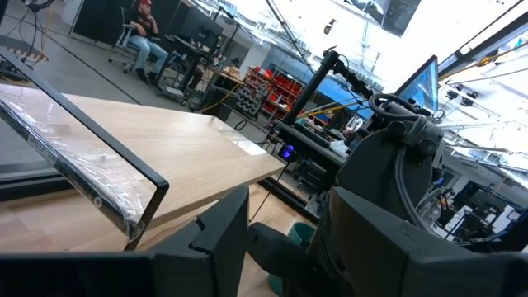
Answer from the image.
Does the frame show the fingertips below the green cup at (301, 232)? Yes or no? No.
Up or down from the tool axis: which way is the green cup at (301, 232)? Go down.
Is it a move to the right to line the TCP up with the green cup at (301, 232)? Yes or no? yes
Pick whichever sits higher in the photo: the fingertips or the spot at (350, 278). The fingertips are higher in the photo.
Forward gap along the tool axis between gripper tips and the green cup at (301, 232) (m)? About 0.268 m, forward only.
